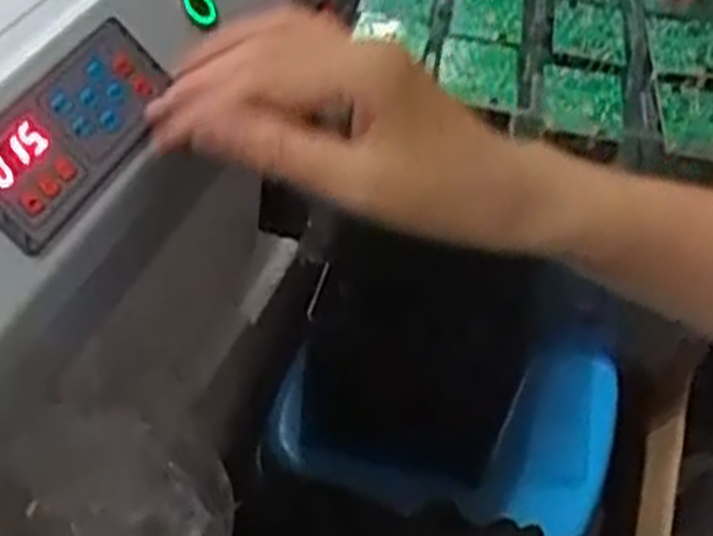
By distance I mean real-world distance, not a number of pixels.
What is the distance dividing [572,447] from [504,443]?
0.215 feet

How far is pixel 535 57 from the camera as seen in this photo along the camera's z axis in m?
0.854

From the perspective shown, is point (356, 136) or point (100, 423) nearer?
point (356, 136)

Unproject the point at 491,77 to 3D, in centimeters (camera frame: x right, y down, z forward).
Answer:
(10.1, -14.4, 80.4)

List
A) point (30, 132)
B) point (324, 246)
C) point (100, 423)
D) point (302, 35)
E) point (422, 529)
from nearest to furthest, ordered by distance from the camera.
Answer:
point (30, 132) < point (302, 35) < point (100, 423) < point (422, 529) < point (324, 246)

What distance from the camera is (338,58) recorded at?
394 mm

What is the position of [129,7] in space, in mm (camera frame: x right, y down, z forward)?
(-100, -116, 461)

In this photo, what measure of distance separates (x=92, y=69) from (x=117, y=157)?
0.121ft

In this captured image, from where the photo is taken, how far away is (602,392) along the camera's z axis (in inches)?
34.54

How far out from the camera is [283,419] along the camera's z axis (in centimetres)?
83.6

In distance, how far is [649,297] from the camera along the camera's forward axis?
45.5cm

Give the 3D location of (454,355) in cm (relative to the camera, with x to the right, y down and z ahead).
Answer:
(7.7, 6.9, 84.5)

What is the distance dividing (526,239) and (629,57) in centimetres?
50.4

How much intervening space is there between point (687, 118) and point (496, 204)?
454 millimetres

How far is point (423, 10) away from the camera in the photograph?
86.0cm

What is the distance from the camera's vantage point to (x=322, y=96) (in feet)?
1.245

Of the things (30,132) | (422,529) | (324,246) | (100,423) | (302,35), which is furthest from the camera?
(324,246)

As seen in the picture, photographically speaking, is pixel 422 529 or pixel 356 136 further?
pixel 422 529

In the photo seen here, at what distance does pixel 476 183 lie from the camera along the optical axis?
0.391m

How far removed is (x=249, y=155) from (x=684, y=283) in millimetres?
202

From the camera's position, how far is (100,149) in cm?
38.7

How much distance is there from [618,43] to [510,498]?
378mm

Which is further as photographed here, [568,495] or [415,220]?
[568,495]
